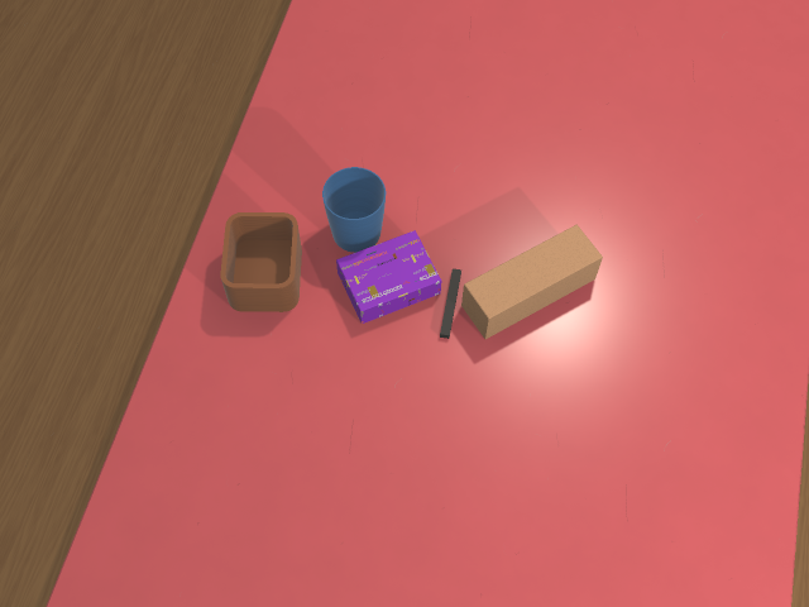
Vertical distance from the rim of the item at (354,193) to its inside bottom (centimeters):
7.3
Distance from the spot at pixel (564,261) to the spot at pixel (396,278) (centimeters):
17.4
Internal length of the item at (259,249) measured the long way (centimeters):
8.0
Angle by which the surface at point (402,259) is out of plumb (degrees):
90
